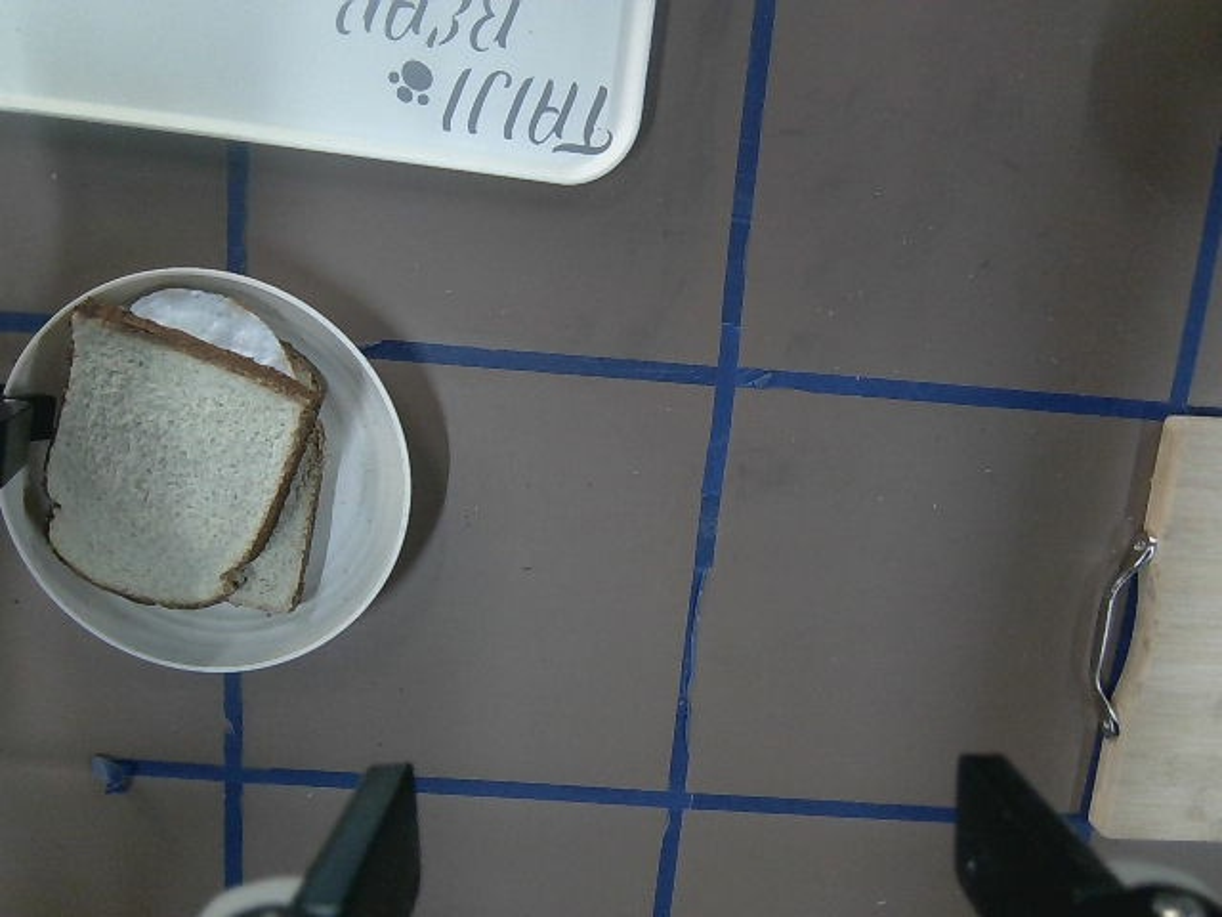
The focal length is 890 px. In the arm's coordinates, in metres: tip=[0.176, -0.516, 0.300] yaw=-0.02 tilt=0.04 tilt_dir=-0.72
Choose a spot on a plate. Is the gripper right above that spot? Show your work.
Plate: pixel (367, 478)
Spot straight below the gripper: (620, 491)
Error right in the image ~ -0.127 m
Error up in the image ~ 0.011 m
Image right, in the arm's axes = (cos(yaw), sin(yaw)) = (cos(-0.02), sin(-0.02)) = (1.000, -0.020)
Image up, in the arm's axes = (-sin(yaw), cos(yaw)) = (0.020, 1.000)
Move = error right * image right + error up * image up = -0.127 * (1.000, -0.020) + 0.011 * (0.020, 1.000) = (-0.127, 0.014) m
Goal = tip + move = (0.176, -0.516) + (-0.127, 0.014) = (0.049, -0.502) m
Length of the move = sqrt((-0.127)**2 + 0.014**2) = 0.128 m
Lined up (within 0.02 m)? 0.128 >= 0.02, so no
